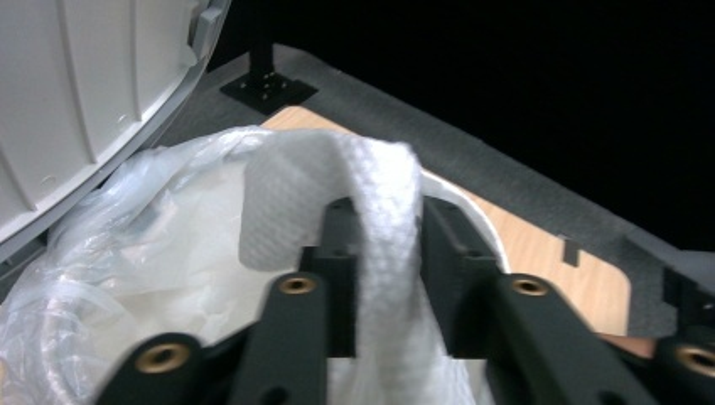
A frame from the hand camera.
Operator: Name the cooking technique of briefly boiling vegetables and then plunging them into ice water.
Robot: Blanching
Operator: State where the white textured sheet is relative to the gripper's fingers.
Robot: The white textured sheet is between the gripper's two black fingers.
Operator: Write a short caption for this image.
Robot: Robot gripper above a lined trash bin
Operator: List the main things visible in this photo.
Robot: Black gripper, white textured sheet, lined bin, wooden board
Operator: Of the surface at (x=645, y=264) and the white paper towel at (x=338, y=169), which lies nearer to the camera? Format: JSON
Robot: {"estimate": "white paper towel at (x=338, y=169)"}
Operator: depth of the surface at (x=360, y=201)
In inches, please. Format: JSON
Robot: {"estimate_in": 4.1}
